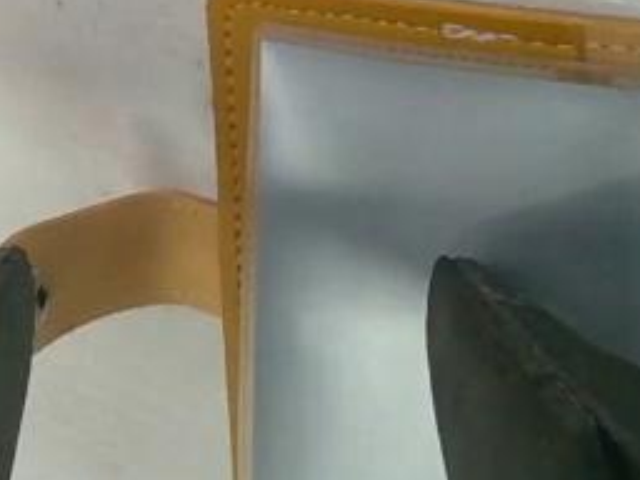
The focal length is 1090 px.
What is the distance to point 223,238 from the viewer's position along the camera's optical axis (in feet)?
0.595

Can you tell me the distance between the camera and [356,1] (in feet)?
0.492

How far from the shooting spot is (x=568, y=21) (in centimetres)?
13.3

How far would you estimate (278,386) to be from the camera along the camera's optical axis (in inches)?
6.75

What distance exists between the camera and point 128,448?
229 mm

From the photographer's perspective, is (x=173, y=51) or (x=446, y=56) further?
(x=173, y=51)

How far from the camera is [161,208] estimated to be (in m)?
0.187

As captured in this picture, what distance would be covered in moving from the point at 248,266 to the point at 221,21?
0.038 meters

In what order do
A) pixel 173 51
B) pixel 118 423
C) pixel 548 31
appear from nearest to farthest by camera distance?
pixel 548 31 → pixel 173 51 → pixel 118 423

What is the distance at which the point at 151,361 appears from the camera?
0.697 ft

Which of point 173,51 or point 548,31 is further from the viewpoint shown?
point 173,51

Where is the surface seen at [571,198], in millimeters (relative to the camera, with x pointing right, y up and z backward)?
(31, 5, -138)

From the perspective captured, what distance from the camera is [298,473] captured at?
17.6cm

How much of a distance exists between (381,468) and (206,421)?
5.0 centimetres

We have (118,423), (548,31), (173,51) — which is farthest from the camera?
(118,423)

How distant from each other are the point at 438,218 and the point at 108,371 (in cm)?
9.9

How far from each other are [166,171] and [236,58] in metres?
0.031

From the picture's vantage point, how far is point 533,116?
13.7 cm

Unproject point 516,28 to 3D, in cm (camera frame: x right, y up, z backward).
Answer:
(2.5, 2.7, -13.7)

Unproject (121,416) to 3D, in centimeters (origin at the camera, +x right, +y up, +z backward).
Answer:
(-4.1, -3.6, -22.6)

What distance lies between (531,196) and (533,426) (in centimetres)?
4.8

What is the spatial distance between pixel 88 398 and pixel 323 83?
11.0 centimetres

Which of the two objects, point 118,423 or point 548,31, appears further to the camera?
point 118,423
